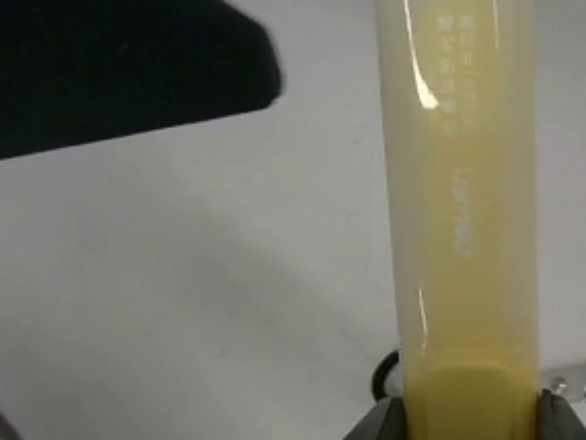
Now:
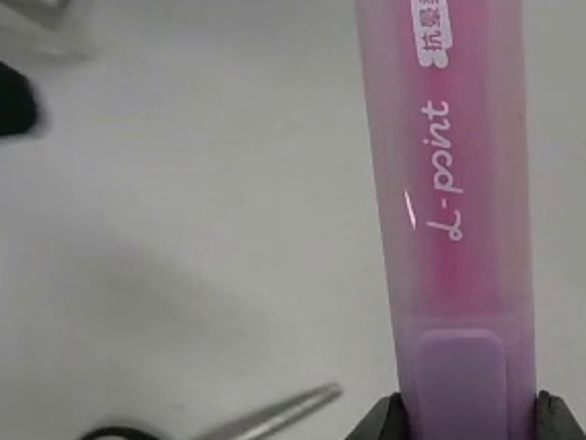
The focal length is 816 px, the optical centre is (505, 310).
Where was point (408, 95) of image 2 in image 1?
moved
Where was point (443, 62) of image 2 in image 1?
moved
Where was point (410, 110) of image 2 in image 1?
moved
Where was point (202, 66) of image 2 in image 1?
out of view
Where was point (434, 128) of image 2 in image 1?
moved
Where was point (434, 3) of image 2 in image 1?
moved
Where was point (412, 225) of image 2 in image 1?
moved
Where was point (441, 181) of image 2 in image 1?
moved
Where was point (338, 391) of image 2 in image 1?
out of view
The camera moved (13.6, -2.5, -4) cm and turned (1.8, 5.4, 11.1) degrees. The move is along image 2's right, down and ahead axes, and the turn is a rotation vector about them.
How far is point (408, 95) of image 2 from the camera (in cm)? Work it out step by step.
In image 1: it moved, so can't triangulate
Depth ≈ 11.6 cm
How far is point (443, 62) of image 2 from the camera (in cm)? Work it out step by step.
In image 1: it moved, so can't triangulate
Depth ≈ 11.4 cm
